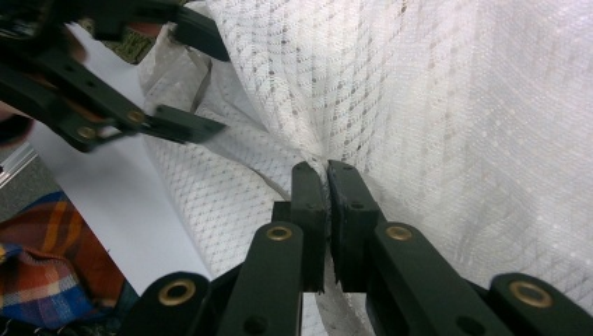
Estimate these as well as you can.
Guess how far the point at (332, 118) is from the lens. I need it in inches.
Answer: 5.8 inches
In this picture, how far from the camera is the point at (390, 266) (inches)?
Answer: 2.4 inches
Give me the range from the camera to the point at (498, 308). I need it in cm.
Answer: 5.5 centimeters
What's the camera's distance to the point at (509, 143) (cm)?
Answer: 14.9 centimeters
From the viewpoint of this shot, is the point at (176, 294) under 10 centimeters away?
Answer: yes
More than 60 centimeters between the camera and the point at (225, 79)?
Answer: no
